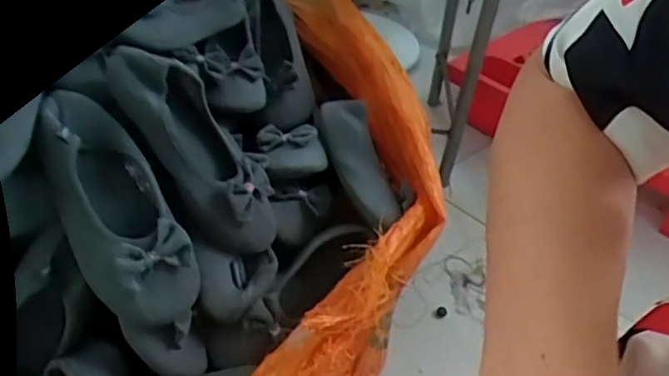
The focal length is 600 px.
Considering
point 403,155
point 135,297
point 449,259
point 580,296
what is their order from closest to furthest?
point 580,296 < point 135,297 < point 403,155 < point 449,259

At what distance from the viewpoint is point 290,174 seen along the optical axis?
0.728 meters

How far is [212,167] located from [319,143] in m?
0.186

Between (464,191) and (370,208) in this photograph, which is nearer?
(370,208)

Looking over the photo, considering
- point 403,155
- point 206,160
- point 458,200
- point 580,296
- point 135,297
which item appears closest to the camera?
point 580,296

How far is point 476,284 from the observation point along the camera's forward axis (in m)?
1.023

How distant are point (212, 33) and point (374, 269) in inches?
18.89

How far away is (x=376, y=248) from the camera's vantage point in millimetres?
585

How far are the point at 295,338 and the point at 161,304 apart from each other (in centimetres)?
13.5

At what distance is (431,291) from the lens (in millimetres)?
1009

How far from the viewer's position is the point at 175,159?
0.593 m

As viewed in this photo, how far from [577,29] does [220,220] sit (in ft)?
1.355

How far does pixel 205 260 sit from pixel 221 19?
403mm

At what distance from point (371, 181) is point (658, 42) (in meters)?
0.471

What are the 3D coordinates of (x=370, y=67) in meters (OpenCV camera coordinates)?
(0.053, -0.175, 0.865)

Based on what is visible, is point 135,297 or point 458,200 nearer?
point 135,297

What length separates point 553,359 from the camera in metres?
0.221

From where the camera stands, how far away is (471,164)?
4.338 feet

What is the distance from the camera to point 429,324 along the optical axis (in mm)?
952

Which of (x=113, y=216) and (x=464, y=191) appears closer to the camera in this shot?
(x=113, y=216)

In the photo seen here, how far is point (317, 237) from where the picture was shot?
0.716 m

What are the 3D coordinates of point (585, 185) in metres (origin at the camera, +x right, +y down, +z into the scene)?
(0.118, -0.001, 0.280)

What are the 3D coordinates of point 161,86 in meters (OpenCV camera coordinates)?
(-0.176, -0.103, 0.608)
